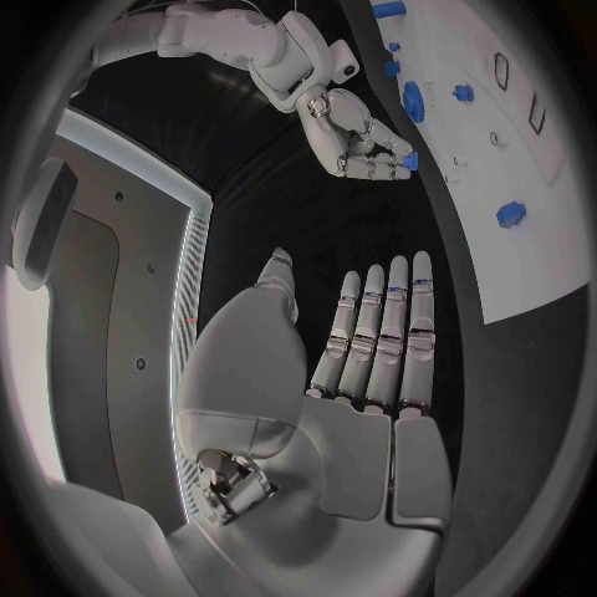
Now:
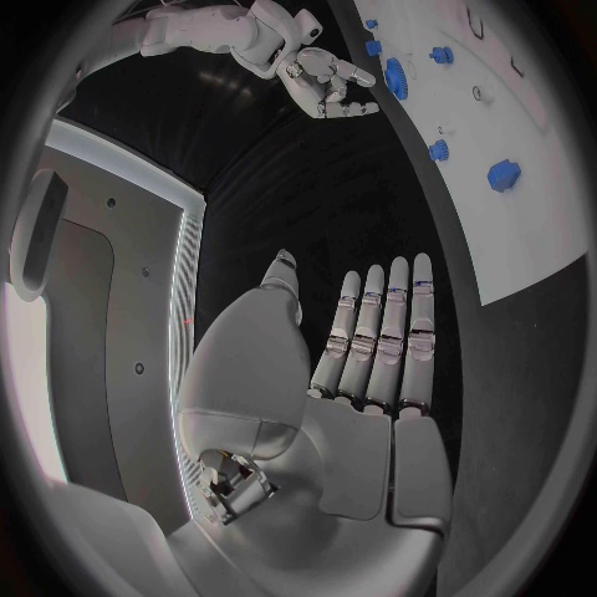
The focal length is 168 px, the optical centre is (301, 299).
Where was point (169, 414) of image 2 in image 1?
[169, 415]
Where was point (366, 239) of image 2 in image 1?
[373, 250]
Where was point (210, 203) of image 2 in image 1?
[218, 204]
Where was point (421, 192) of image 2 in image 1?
[427, 206]
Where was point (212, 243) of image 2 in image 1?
[217, 244]
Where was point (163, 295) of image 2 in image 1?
[167, 293]
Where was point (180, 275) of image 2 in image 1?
[185, 274]
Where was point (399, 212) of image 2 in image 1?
[406, 225]
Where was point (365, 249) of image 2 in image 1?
[371, 260]
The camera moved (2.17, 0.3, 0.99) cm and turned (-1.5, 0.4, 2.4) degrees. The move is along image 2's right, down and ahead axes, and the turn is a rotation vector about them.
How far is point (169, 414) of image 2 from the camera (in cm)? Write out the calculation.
Same point in image 1: (169, 415)
Lens distortion: too large to triangulate
Estimated depth ≈ 99.6 cm
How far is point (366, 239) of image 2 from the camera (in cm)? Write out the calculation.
Same point in image 1: (373, 250)
Lens distortion: too large to triangulate
Estimated depth ≈ 57.5 cm
